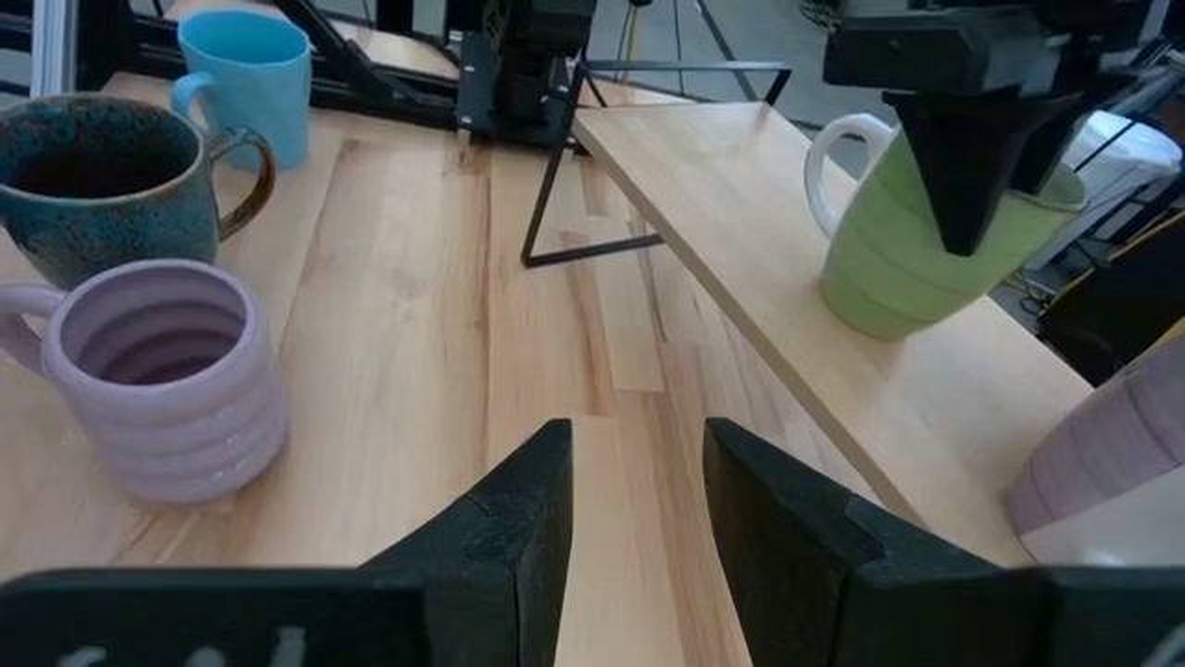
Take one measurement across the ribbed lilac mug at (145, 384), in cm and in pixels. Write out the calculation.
Real size ≈ 11.6 cm
Opposite edges: (124, 266), (166, 501)
Size in pixels = √((166 - 124)² + (501 - 266)²) = 239 px
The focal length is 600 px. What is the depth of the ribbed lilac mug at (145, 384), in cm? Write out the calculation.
Depth = focal length × real size / size in pixels = 600 × 11.6 / 239 = 29.1 cm
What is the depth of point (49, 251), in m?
0.306
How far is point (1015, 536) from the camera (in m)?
0.268
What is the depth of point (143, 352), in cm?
31.0
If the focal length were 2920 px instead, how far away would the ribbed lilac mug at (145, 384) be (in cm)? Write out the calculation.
Depth = focal length × real size / size in pixels = 2920 × 11.6 / 239 = 141.7 cm
